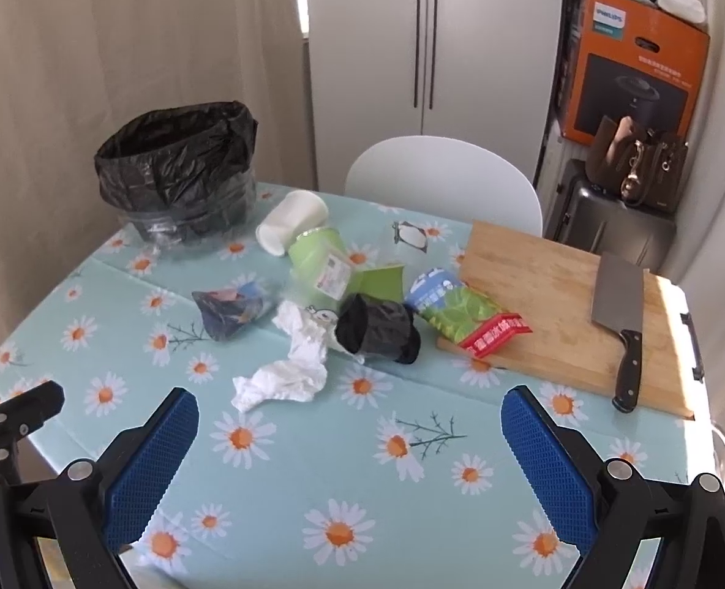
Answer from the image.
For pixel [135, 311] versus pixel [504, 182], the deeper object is pixel [504, 182].
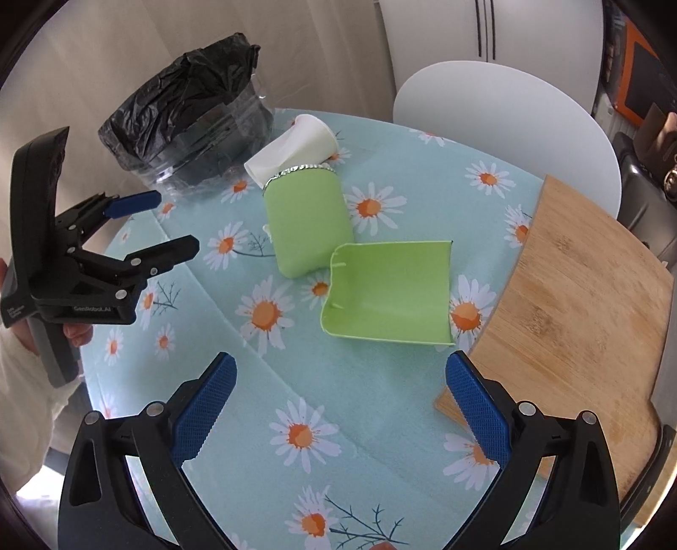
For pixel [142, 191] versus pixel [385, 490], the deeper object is pixel [142, 191].
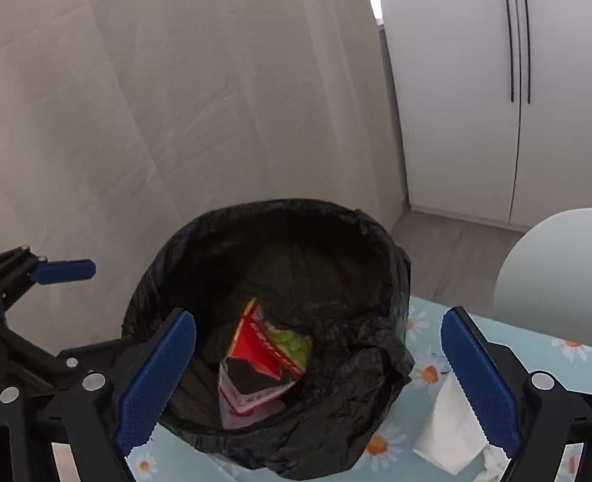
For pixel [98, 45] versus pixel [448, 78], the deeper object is pixel [448, 78].
